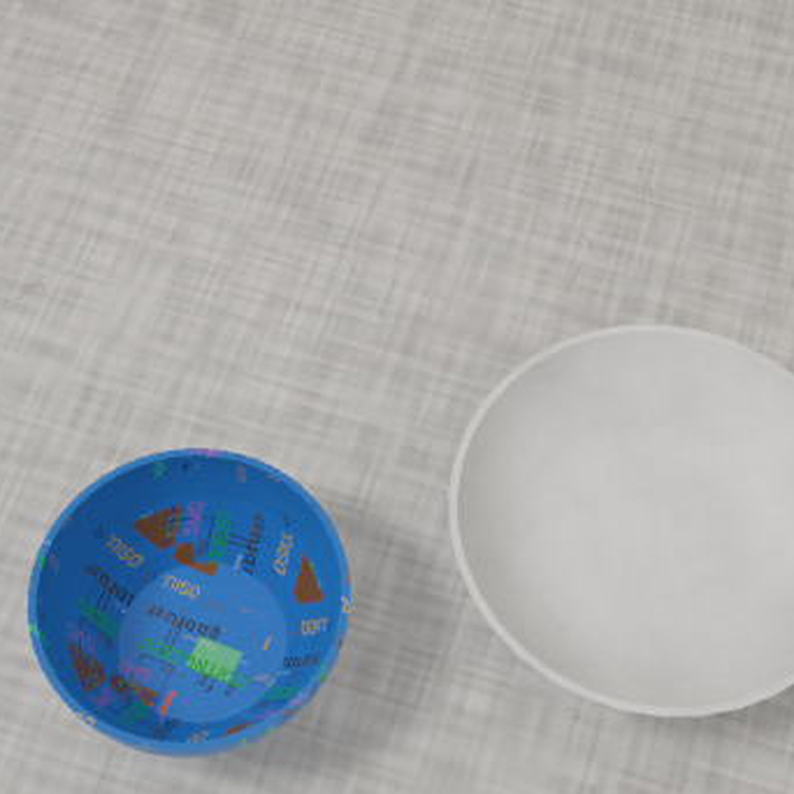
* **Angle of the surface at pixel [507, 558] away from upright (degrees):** 51 deg
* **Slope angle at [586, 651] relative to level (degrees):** 36 deg
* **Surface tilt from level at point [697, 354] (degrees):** 58 deg
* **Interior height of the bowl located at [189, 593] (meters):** 0.05 m
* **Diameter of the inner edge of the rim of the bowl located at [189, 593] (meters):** 0.10 m
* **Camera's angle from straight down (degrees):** 28 deg
